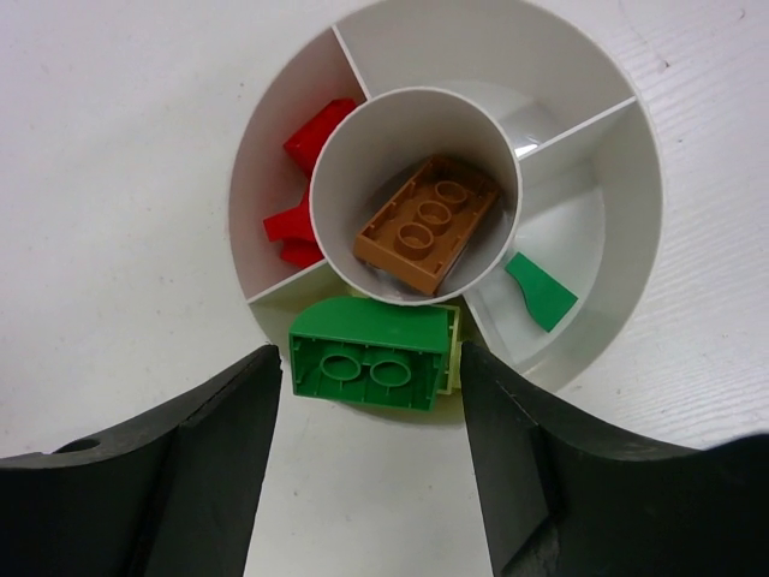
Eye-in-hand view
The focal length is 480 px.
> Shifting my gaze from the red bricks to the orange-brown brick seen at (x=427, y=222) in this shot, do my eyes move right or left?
right
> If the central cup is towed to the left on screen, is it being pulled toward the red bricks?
yes
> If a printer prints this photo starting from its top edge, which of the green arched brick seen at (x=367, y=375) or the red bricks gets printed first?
the red bricks
